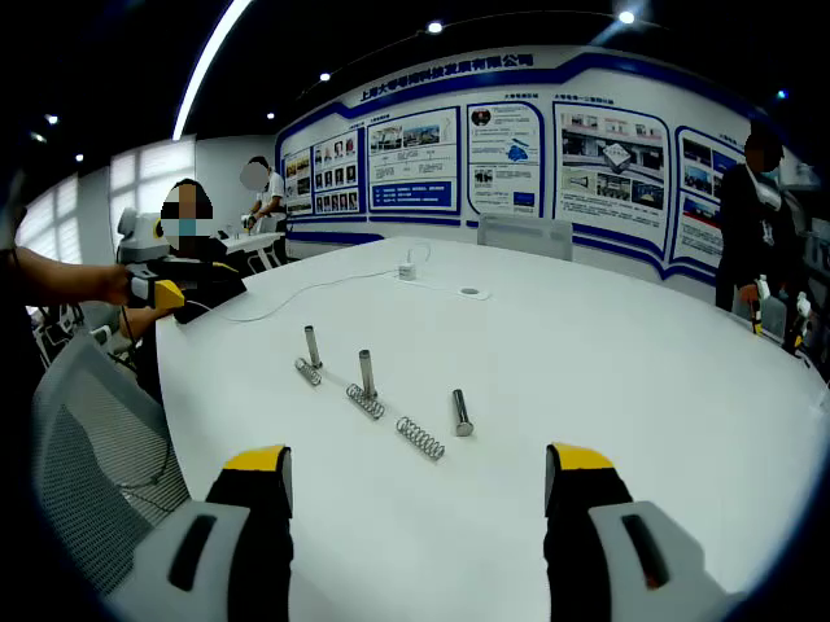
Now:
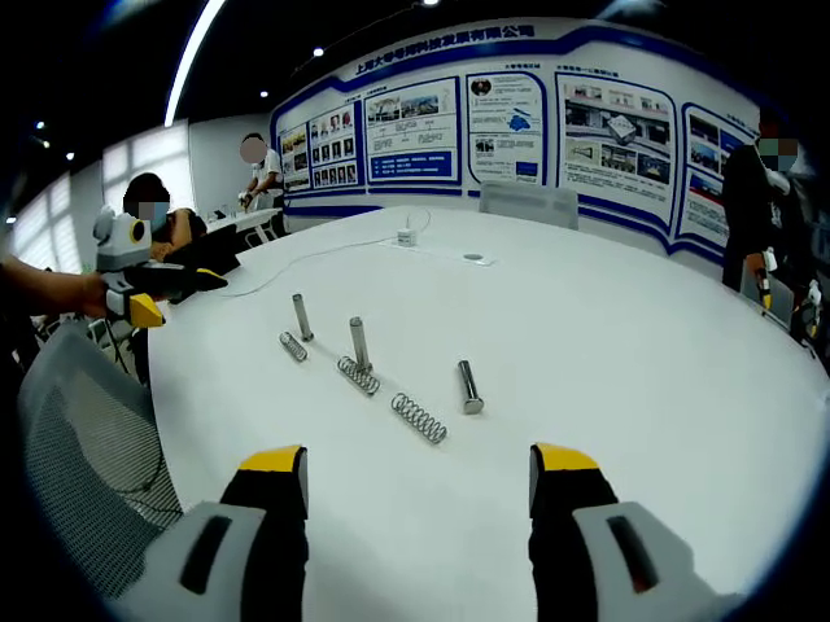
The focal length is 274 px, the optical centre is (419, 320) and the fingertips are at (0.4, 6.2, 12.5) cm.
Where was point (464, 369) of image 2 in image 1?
[457, 396]
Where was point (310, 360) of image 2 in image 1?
[322, 385]
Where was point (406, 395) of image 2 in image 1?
[409, 419]
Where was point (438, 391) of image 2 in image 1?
[436, 415]
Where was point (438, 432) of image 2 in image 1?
[438, 449]
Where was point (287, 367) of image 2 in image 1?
[300, 390]
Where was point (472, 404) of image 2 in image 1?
[463, 428]
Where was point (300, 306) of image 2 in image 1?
[311, 337]
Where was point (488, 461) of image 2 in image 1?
[480, 477]
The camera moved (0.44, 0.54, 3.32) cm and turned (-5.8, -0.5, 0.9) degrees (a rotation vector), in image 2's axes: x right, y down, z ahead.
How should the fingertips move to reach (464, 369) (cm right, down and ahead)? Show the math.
Same point in image 1: (457, 396)
Lens distortion: small
With the camera's turn undone = (457, 396) rotated by (5.8, 0.5, -0.9) degrees = (460, 366)
Shift in x = 460 - 464 = -4 px, too small to triangulate
Depth ≈ 24.4 cm
Right of the camera = (x - centre x) × depth / focal length = (464 - 419) × 24.4 / 274 = 4.0 cm
Down from the camera = (y - centre y) × depth / focal length = (369 - 320) × 24.4 / 274 = 4.4 cm
Offset = (right, down, depth) - fingertips = (4.0, 4.4, 24.4) - (0.4, 6.2, 12.5) = (3.6, -1.8, 11.9) cm
Would closing now pinch that exact spot? no
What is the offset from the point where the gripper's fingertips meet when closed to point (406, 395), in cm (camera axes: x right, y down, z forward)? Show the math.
Same point in image 1: (409, 419)
Lens distortion: small
With the camera's turn undone = (409, 419) rotated by (5.8, 0.5, -0.9) degrees = (413, 389)
Shift in x = 413 - 406 = 7 px, too small to triangulate
Depth ≈ 23.4 cm
Right of the camera ≈ -1.2 cm
Down from the camera ≈ 6.6 cm
Offset = (right, down, depth) - fingertips = (-1.2, 6.6, 23.4) - (0.4, 6.2, 12.5) = (-1.6, 0.4, 10.9) cm
Would closing now pinch that exact spot? no
